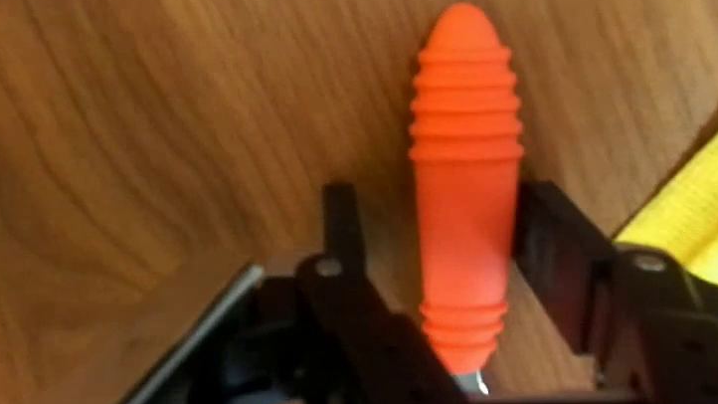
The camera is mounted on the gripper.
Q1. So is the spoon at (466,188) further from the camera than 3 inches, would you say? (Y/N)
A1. Y

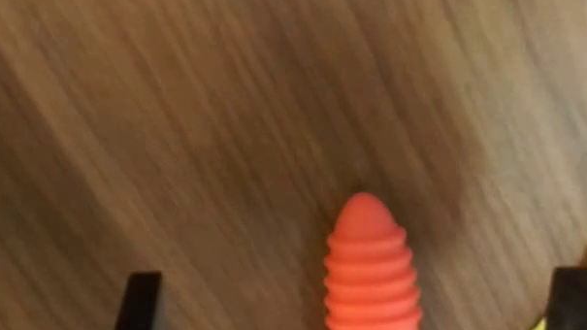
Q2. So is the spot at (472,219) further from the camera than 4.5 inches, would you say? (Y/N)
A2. Y

